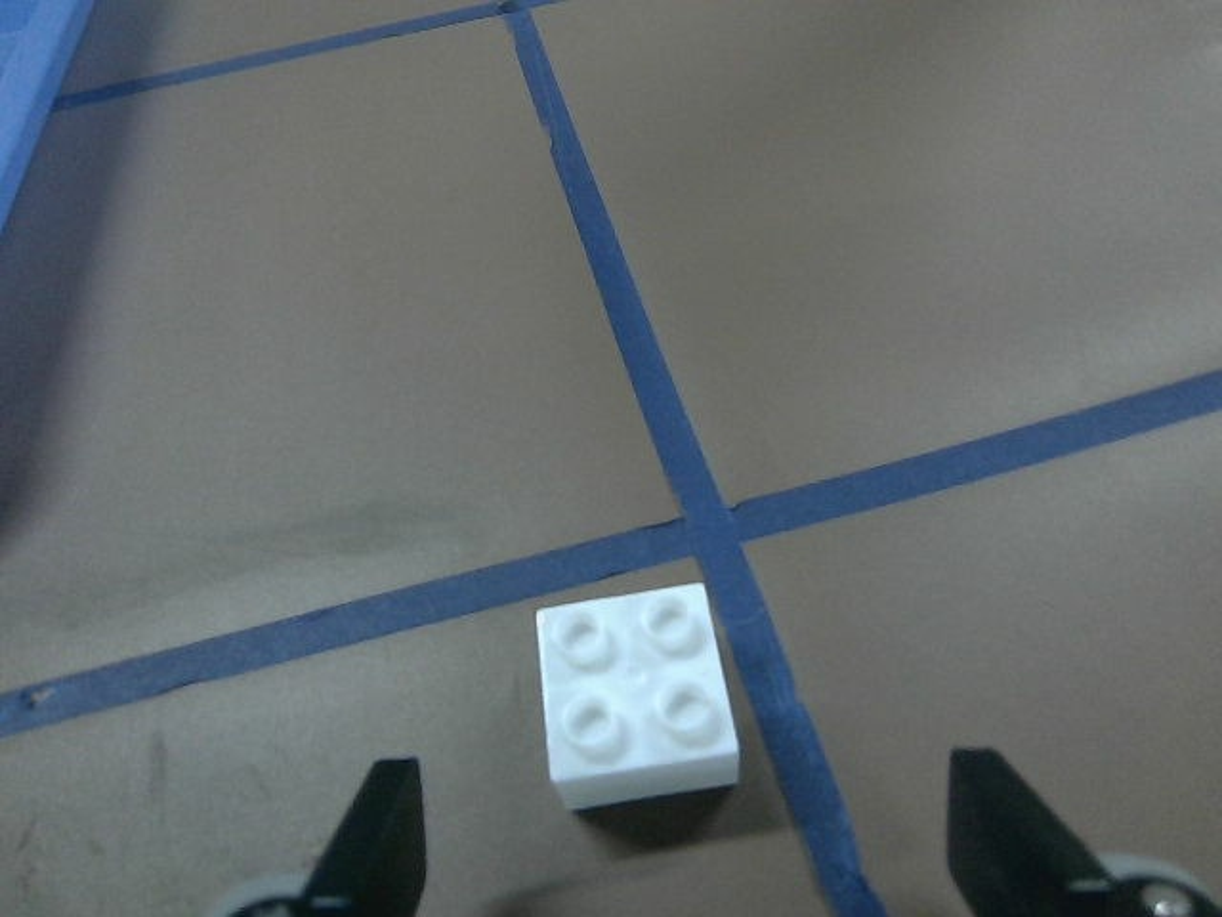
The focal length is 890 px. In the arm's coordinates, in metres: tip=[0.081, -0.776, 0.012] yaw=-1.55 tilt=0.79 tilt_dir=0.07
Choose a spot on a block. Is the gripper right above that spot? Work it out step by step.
Block: at (638, 725)
Spot straight below the gripper: (680, 778)
Error right in the image ≈ -0.007 m
Error up in the image ≈ 0.003 m
Image right, in the arm's axes = (cos(yaw), sin(yaw)) = (cos(-1.55), sin(-1.55)) = (0.021, -1.000)
Image up, in the arm's axes = (-sin(yaw), cos(yaw)) = (1.000, 0.021)
Move = error right · image right + error up · image up = -0.007 · (0.021, -1.000) + 0.003 · (1.000, 0.021) = (0.003, 0.007) m
Goal = tip + move = (0.081, -0.776) + (0.003, 0.007) = (0.084, -0.769) m
Distance to move = √(0.003² + 0.007²) = 0.008 m
Lined up (within 0.02 m)? 0.008 < 0.02, so yes
